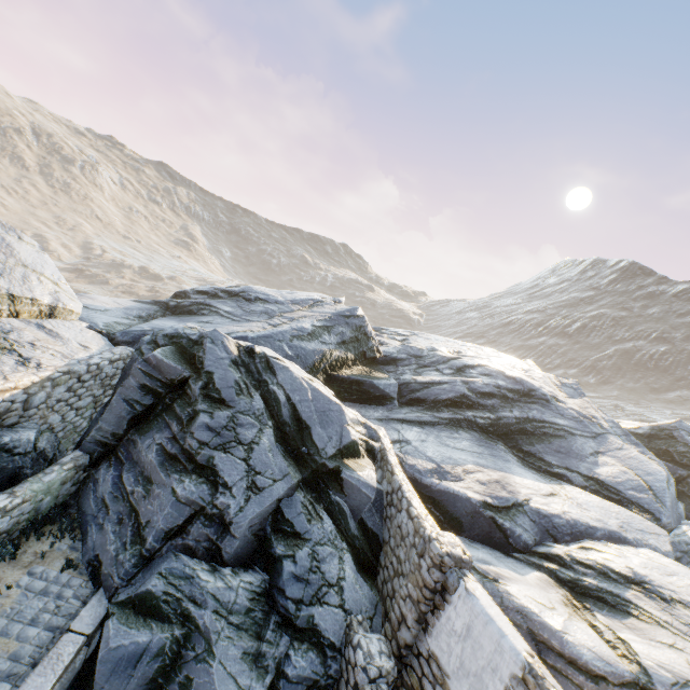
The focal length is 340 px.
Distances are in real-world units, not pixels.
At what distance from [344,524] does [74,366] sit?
7.43 meters

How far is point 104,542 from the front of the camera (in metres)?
6.90

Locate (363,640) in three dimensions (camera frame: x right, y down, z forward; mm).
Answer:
(332, 5207, 6070)

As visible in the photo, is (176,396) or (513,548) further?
(513,548)

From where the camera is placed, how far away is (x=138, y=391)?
333 inches

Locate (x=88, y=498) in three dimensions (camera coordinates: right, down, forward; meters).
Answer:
(-5.94, 3.56, 8.00)

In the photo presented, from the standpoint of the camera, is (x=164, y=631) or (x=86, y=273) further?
(x=86, y=273)

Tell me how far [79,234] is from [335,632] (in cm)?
9823

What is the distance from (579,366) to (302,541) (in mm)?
88233

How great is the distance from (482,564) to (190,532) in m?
6.70

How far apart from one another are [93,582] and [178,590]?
2.03 meters

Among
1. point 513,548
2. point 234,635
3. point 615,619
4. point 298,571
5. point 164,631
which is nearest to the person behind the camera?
point 164,631

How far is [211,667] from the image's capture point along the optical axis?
533cm

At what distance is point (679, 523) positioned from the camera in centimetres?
1432

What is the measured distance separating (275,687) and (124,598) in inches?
117

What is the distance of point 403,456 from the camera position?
1143 cm

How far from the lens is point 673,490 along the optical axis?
14828mm

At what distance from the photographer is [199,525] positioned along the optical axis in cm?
656

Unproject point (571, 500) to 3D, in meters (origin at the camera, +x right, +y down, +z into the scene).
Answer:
(7.65, 5.25, 11.63)

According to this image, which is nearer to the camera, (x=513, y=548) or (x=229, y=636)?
(x=229, y=636)

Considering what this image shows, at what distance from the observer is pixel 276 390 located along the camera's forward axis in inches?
345

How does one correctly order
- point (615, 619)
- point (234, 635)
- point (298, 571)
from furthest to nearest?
point (615, 619), point (298, 571), point (234, 635)

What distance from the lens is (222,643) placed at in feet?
18.3
